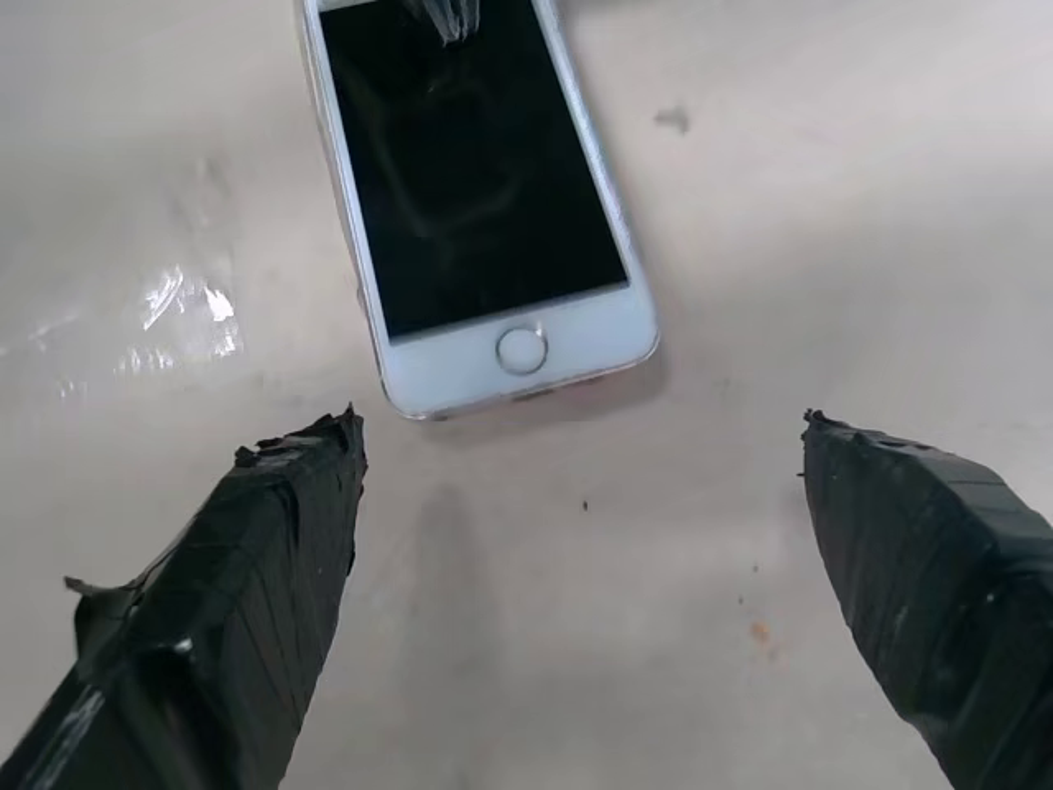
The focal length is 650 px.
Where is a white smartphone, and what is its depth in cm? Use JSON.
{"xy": [502, 283], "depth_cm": 13.2}
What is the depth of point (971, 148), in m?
0.16
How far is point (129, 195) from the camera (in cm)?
15.1
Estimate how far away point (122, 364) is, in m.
0.14
